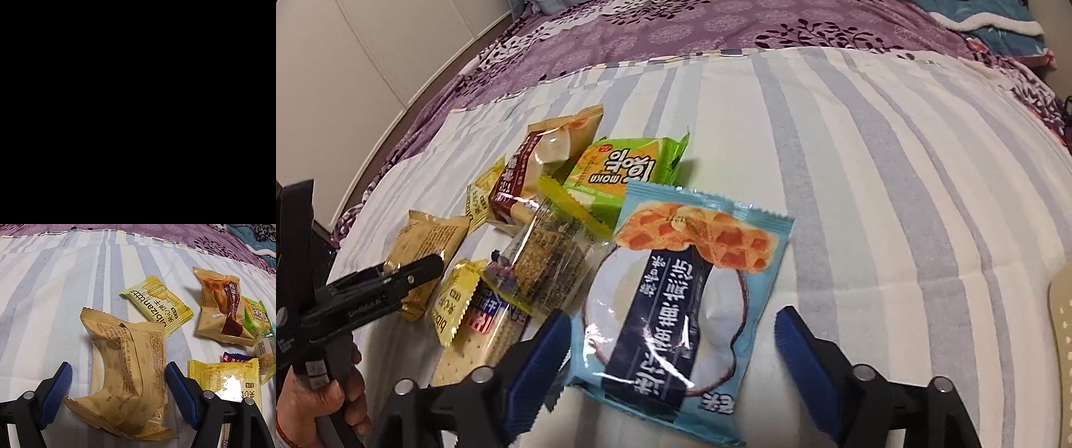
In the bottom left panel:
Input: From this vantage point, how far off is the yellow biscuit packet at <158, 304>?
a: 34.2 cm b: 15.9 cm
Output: b
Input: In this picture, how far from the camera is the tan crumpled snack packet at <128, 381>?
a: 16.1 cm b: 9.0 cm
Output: b
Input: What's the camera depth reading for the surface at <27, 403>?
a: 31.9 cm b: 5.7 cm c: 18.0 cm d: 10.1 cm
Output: b
